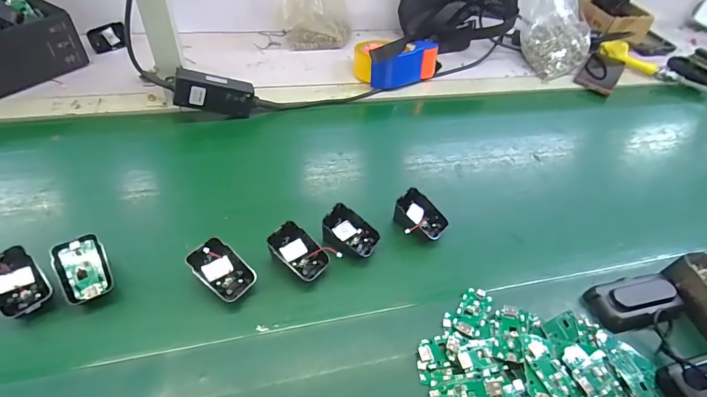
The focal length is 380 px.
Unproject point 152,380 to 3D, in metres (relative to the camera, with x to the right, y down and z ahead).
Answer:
(-0.183, 0.166, 0.348)

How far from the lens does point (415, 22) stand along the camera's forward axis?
0.886 metres

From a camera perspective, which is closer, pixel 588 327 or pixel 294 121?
pixel 588 327

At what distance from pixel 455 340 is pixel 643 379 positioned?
193 millimetres

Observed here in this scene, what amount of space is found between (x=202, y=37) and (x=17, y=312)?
604 mm

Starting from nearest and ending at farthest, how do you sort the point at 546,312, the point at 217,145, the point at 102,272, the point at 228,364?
the point at 228,364 → the point at 102,272 → the point at 546,312 → the point at 217,145

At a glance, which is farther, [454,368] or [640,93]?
[640,93]

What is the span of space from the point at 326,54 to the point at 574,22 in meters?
0.549

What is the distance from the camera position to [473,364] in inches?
14.80

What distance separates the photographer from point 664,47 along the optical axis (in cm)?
98.5

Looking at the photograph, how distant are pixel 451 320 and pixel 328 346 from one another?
135 millimetres

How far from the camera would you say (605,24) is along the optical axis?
92.0 cm

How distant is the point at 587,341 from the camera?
41.0 centimetres

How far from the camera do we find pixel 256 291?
43.7 cm

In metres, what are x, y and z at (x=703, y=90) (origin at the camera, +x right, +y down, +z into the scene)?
(0.779, -0.242, 0.852)

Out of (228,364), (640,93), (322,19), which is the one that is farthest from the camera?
(640,93)

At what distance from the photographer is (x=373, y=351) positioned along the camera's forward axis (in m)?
0.381

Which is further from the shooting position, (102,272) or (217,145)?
(217,145)

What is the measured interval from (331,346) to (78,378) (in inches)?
9.10

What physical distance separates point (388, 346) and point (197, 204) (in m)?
0.471

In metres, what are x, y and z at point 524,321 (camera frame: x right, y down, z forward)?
(0.182, 0.131, 0.408)

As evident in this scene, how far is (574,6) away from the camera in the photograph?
0.881 m

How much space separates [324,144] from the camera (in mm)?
798
